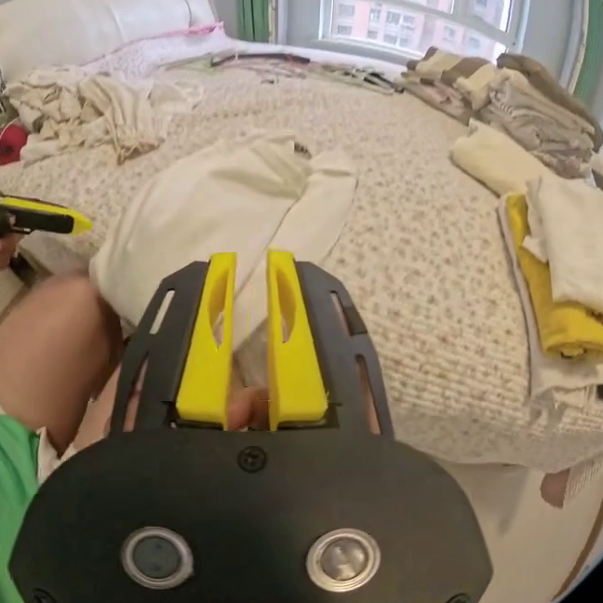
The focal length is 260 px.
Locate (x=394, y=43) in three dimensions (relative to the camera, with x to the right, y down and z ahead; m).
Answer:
(1.059, -2.383, 1.670)

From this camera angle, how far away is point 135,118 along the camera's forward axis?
16.28 inches

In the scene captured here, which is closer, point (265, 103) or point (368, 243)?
point (368, 243)

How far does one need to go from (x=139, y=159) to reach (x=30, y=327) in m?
0.371

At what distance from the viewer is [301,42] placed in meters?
1.681

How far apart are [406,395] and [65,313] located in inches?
18.28

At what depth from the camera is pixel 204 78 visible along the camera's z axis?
748 mm

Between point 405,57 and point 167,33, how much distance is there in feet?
6.480

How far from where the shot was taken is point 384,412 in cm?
6.8

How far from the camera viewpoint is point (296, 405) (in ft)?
0.218

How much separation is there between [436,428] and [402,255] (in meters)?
0.238

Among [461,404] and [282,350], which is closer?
[282,350]

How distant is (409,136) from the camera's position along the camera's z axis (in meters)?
0.564

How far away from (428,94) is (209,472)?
46.09 inches

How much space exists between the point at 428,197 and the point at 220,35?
201.8 cm

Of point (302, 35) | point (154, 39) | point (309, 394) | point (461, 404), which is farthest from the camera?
point (302, 35)

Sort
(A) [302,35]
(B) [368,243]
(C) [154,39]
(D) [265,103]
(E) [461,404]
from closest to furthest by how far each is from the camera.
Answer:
(E) [461,404], (B) [368,243], (D) [265,103], (C) [154,39], (A) [302,35]

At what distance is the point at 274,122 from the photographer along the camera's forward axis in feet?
1.735

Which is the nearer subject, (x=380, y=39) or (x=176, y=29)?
(x=176, y=29)

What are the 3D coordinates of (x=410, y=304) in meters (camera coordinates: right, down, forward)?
(0.129, 0.006, 0.299)

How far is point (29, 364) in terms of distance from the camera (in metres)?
0.229

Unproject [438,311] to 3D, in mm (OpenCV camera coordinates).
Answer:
(164, 16, 296)

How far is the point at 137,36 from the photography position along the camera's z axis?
0.726m
